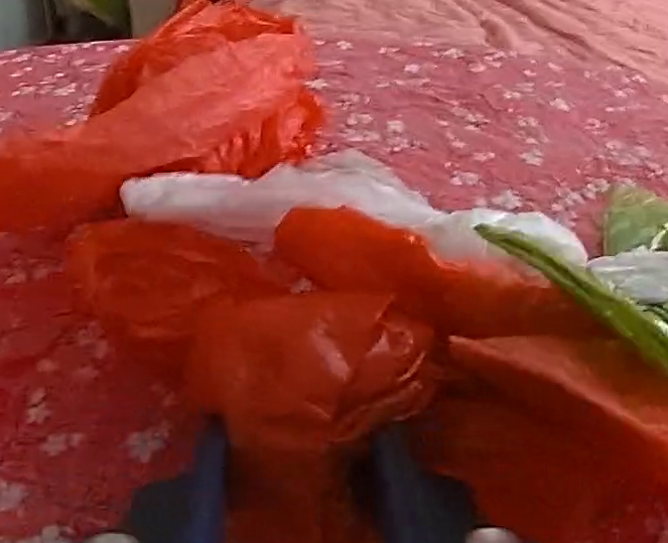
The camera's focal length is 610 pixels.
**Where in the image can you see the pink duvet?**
<604, 35>

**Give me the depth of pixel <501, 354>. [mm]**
Approx. 114 mm

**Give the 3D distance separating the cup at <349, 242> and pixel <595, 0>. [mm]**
Not visible

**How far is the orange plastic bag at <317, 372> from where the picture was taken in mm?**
Approx. 110 mm

